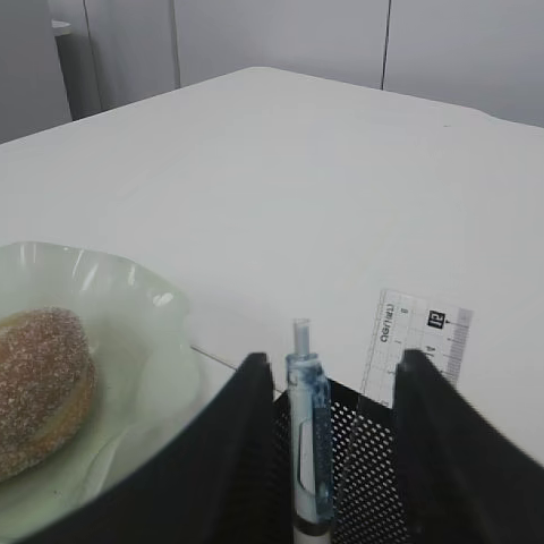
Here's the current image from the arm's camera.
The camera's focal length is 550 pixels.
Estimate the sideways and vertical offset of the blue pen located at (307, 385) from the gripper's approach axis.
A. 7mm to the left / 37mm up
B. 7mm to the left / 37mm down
B. 7mm to the left / 37mm down
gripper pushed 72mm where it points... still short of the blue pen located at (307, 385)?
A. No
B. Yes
A. No
